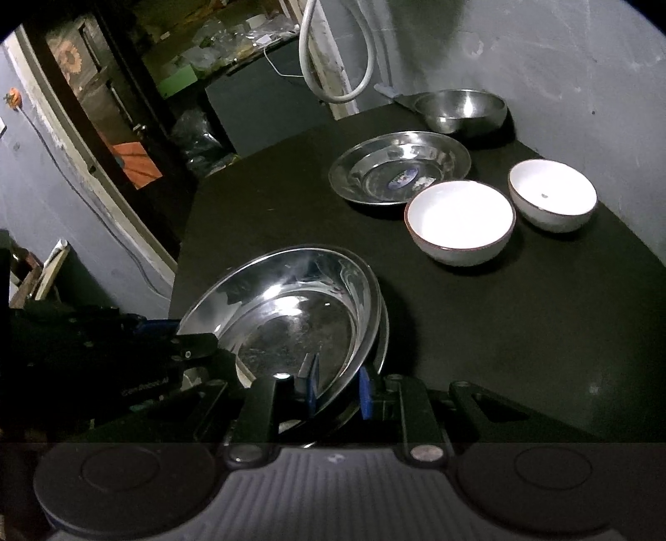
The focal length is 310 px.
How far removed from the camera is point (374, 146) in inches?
14.13

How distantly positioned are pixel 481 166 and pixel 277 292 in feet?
0.884

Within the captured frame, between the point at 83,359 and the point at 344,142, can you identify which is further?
the point at 344,142

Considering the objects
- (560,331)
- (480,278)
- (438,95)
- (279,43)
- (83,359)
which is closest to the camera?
(83,359)

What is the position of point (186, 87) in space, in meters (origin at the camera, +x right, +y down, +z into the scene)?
(-0.903, -1.195, 1.417)

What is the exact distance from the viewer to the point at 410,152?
34.7cm

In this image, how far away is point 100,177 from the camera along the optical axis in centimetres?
66.5

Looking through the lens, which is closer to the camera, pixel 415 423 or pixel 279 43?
pixel 415 423

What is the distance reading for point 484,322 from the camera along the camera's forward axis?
7.85 inches

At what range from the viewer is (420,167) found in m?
0.332

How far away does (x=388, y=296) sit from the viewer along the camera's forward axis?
24.0 cm

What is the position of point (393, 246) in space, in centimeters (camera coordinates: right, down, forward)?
(5.1, -3.6, 27.3)

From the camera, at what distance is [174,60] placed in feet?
4.329

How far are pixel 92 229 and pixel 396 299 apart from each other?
3.137 feet

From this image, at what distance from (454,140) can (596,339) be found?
262 millimetres

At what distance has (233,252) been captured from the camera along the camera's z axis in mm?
343

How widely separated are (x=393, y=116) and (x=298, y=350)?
0.447 m

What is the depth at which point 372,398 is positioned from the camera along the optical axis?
0.315ft

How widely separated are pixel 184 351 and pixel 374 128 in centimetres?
43.1

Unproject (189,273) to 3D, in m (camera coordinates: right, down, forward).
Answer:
(-0.180, -0.016, 0.347)

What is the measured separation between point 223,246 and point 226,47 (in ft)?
5.813

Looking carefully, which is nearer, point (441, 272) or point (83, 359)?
point (83, 359)

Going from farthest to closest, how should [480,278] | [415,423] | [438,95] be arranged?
[438,95]
[480,278]
[415,423]
